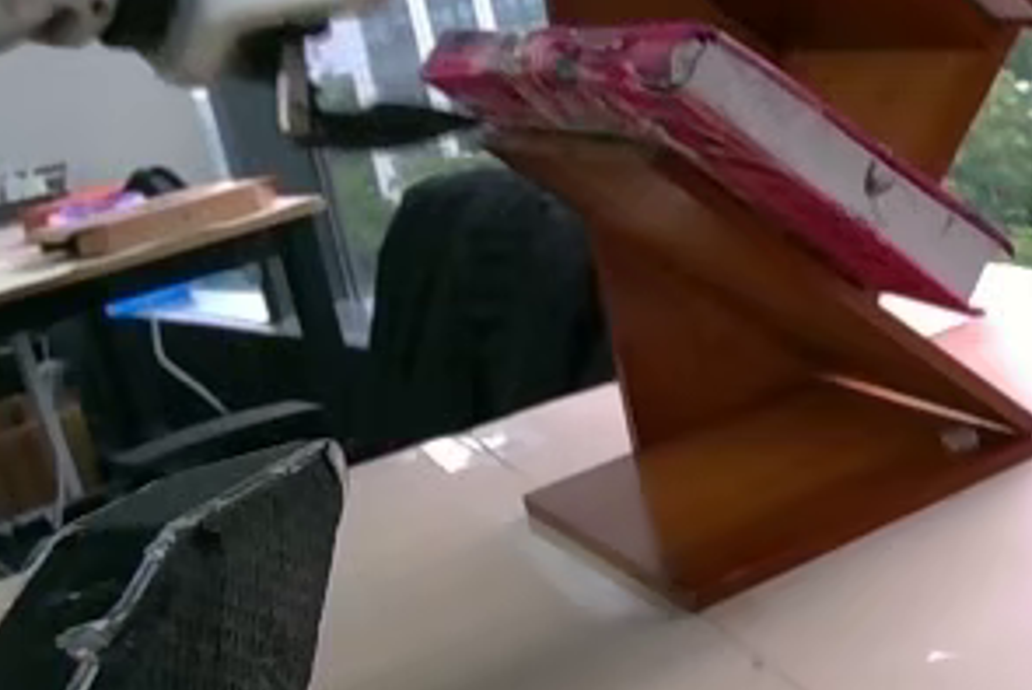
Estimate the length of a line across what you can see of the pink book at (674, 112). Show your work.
Physical span ≈ 22.0 cm
Edge pixels: (480, 32), (1013, 253)
Span in the image = √((1013 - 480)² + (253 - 32)²) = 577 px
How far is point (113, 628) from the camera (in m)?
0.069
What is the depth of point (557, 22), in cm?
63.0
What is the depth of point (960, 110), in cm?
56.2
